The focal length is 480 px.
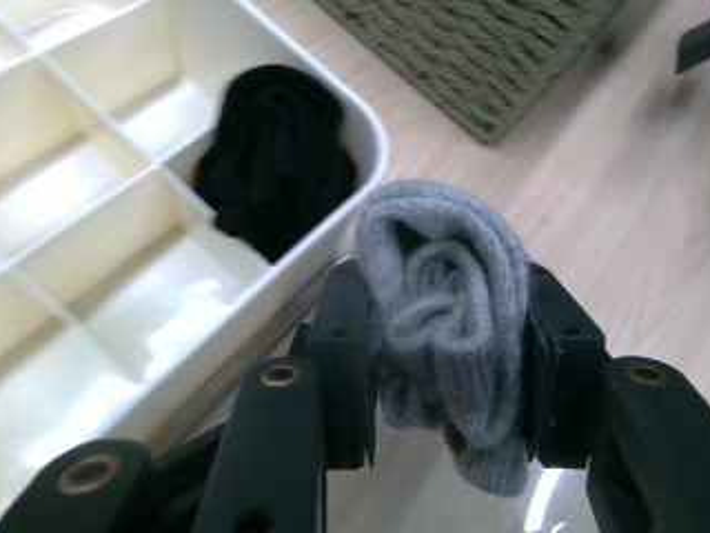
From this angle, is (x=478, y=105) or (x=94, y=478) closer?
(x=94, y=478)

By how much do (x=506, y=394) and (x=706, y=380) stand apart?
0.243m

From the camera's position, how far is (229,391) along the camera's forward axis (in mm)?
201

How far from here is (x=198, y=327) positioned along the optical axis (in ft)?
0.681

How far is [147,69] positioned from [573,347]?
233mm

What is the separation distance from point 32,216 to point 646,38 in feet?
1.317

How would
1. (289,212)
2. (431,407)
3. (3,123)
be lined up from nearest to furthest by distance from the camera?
(431,407), (289,212), (3,123)

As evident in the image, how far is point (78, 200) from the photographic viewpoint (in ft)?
0.709

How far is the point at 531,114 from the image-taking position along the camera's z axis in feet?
0.950

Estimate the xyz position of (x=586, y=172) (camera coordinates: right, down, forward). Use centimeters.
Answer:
(14.1, -5.8, 28.2)

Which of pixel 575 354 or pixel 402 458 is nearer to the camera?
pixel 575 354

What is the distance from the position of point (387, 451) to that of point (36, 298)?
0.483ft

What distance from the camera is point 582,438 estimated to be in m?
0.067

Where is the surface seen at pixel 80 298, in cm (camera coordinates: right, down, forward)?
(-11.1, 1.3, 20.3)

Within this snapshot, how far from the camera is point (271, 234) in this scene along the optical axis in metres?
0.165

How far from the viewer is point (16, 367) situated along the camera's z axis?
190 millimetres

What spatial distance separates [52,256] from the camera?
171 millimetres

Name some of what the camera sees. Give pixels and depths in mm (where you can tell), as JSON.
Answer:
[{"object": "rolled grey sock", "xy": [451, 323]}, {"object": "black sock", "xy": [276, 156], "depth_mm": 164}]
